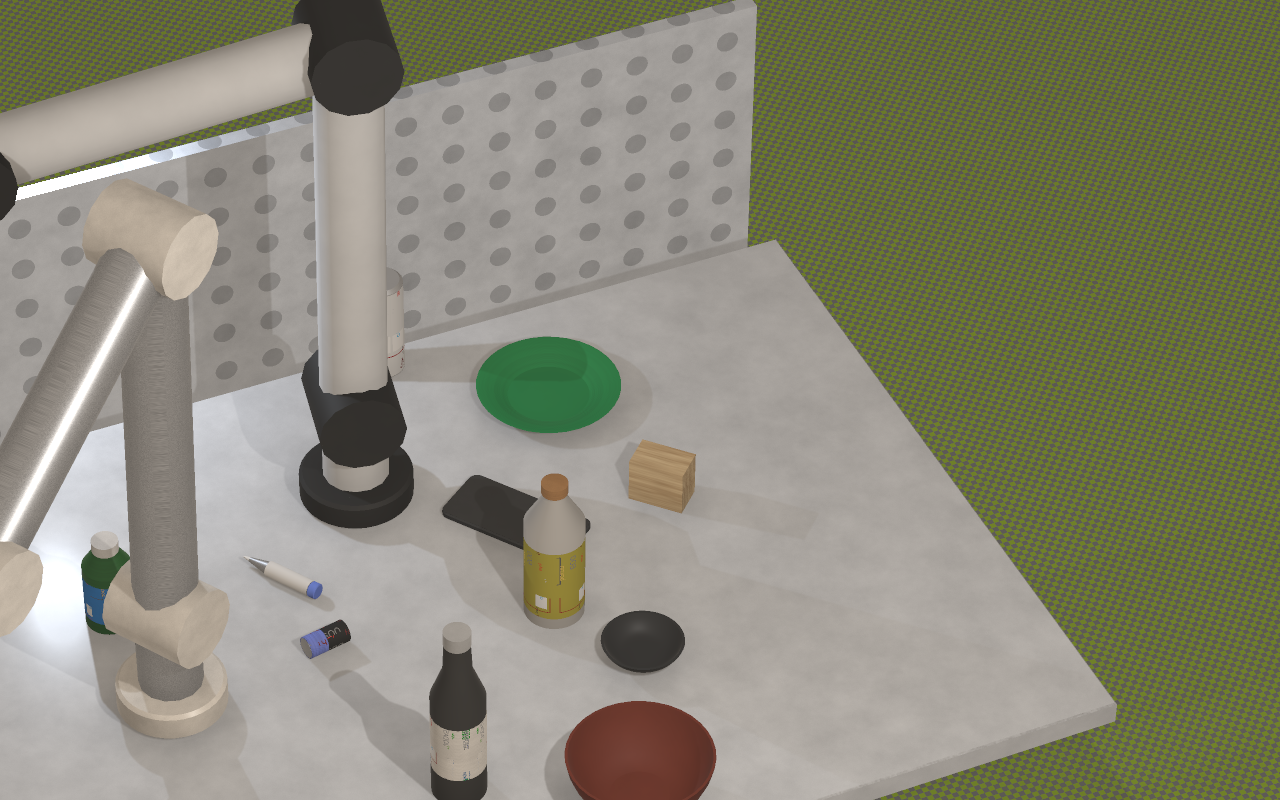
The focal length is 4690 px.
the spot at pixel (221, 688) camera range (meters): 5.05
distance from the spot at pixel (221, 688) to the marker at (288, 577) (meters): 0.20
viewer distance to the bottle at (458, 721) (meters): 4.89
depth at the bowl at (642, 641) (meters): 5.16
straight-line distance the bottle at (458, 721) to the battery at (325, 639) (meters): 0.29
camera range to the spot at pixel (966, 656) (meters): 5.16
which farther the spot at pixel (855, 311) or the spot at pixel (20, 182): spot at pixel (855, 311)
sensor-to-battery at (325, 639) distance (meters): 5.13
